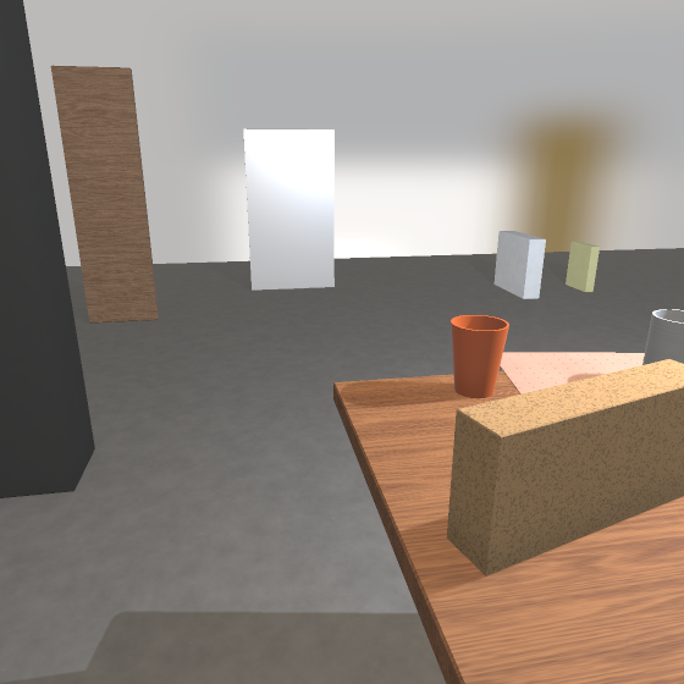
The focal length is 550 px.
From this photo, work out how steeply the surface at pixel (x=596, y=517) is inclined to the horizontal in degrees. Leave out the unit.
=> 90
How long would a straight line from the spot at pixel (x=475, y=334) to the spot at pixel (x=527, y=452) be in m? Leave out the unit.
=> 0.309
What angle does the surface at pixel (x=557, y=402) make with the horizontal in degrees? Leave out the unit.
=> 0
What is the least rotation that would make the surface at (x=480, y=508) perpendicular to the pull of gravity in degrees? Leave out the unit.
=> 90
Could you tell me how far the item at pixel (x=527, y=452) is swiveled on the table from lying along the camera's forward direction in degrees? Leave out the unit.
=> 64
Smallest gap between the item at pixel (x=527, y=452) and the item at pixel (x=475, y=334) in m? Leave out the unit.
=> 0.198
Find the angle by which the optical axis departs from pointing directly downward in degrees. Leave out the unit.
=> 71
